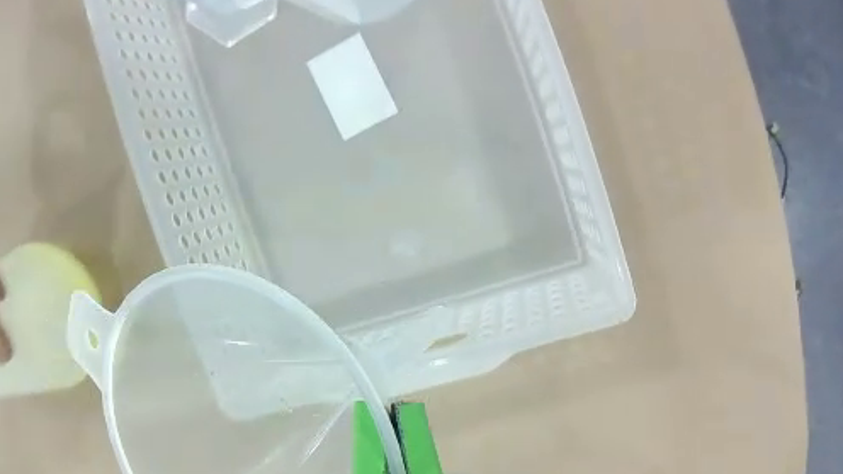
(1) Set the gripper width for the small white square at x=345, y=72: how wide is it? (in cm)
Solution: 3.5 centimetres.
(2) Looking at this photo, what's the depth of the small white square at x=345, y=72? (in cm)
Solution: 33.7 centimetres.
